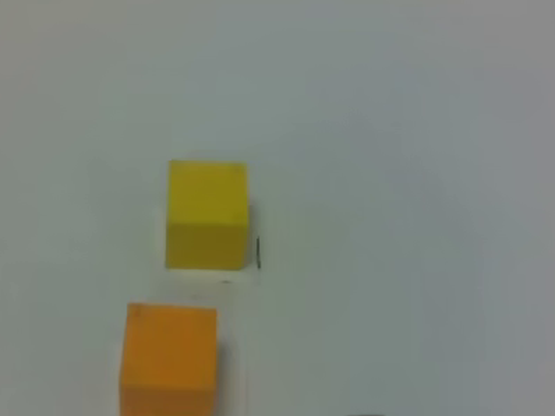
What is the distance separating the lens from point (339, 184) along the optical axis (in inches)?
19.53

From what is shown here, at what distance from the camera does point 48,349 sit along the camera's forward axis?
1.301 ft

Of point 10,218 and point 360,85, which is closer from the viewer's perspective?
point 10,218

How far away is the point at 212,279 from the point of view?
0.438 m

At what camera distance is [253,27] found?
0.582 metres

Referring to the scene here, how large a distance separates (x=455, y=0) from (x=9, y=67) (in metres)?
0.319

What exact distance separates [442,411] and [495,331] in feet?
0.193

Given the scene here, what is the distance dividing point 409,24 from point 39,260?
0.318 meters

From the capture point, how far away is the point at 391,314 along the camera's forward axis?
1.443ft

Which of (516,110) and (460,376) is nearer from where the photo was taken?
(460,376)

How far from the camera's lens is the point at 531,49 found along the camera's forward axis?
0.607 meters

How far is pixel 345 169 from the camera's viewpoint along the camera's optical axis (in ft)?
1.658

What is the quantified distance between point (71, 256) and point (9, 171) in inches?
2.77

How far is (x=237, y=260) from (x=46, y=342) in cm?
10.4

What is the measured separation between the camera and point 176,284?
433 mm

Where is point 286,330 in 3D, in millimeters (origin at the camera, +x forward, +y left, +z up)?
(425, -5, -61)

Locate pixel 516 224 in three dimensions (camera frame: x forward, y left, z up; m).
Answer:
(0.495, -0.135, -0.010)

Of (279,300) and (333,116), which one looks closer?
(279,300)

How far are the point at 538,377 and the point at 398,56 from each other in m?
0.246

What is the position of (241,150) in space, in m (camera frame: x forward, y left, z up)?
(0.504, 0.021, 0.034)

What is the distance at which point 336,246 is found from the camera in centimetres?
46.6
